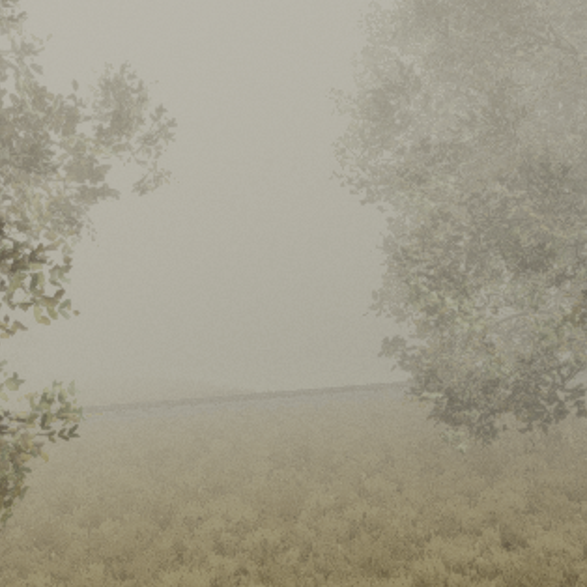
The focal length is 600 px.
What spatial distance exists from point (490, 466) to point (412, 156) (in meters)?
8.85

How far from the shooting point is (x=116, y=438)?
2150 centimetres

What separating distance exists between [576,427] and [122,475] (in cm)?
1368

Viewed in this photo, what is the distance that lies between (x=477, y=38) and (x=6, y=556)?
15349 millimetres

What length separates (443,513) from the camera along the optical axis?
37.8ft

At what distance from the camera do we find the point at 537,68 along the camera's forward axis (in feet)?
47.9

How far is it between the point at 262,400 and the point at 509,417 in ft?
38.1

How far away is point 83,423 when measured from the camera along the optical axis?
2530 centimetres

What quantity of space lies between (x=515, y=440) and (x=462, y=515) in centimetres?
808

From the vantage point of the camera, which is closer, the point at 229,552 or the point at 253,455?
the point at 229,552

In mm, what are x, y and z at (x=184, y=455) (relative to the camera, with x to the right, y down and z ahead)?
(-3544, 5047, 18283)

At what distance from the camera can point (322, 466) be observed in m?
16.2

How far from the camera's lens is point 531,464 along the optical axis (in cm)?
1561

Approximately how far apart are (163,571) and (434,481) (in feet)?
24.0

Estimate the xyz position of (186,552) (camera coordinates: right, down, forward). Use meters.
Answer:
(-1.87, 4.32, 9.79)

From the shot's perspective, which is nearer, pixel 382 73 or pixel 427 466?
pixel 427 466

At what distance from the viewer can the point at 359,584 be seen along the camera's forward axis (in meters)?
8.62

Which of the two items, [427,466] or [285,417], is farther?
[285,417]

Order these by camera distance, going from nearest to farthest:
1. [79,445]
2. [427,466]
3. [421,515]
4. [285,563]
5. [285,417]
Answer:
[285,563], [421,515], [427,466], [79,445], [285,417]

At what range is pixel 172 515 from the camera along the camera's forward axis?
12.0 metres

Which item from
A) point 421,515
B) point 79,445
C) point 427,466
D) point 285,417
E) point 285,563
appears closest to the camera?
point 285,563
